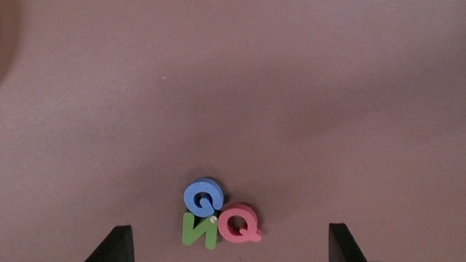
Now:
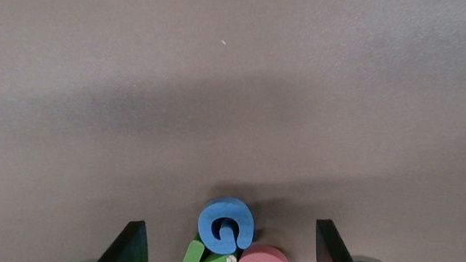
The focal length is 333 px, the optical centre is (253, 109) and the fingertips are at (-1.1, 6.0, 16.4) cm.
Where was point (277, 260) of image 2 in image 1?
[244, 211]
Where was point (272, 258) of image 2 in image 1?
[240, 210]
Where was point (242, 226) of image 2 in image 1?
[214, 196]
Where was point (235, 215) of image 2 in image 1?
[208, 189]
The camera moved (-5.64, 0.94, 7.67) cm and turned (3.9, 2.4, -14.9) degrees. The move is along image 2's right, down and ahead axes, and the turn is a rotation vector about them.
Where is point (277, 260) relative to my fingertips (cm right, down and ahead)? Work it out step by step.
In image 1: (244, 211)
Lens distortion: small
With the camera's turn undone = (244, 211) rotated by (-3.9, -2.4, 14.9) degrees = (200, 229)
Shift in x = 200 - 277 = -77 px
Pixels from centre = 200 - 253 = -53 px
Depth = (focal length * move right - pixels from centre * move ahead) / shift = (333 * (-5.64) - (-53) * 7.67) / (-77) = (-1878.12 - (-406.51)) / (-77) = -1471.61 / (-77) = 19.1 cm
Right of the camera = (x - centre x) * depth / focal length = (277 - 253) * 19.1 / 333 = 1.4 cm
Down from the camera = (y - centre y) * depth / focal length = (260 - 109) * 19.1 / 333 = 8.7 cm
Offset = (right, down, depth) - fingertips = (1.4, 8.7, 19.1) - (-1.1, 6.0, 16.4) = (2.5, 2.7, 2.7) cm
Between the fingers? no
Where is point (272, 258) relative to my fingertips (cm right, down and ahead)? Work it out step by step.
In image 1: (240, 210)
Lens distortion: small
With the camera's turn undone = (240, 210) rotated by (-3.9, -2.4, 14.9) degrees = (196, 227)
Shift in x = 196 - 272 = -76 px
Pixels from centre = 196 - 253 = -57 px
Depth = (focal length * move right - pixels from centre * move ahead) / shift = (333 * (-5.64) - (-57) * 7.67) / (-76) = (-1878.12 - (-437.19)) / (-76) = -1440.93 / (-76) = 19.0 cm
Right of the camera = (x - centre x) * depth / focal length = (272 - 253) * 19.0 / 333 = 1.1 cm
Down from the camera = (y - centre y) * depth / focal length = (258 - 109) * 19.0 / 333 = 8.5 cm
Offset = (right, down, depth) - fingertips = (1.1, 8.5, 19.0) - (-1.1, 6.0, 16.4) = (2.2, 2.5, 2.6) cm
Between the fingers? no
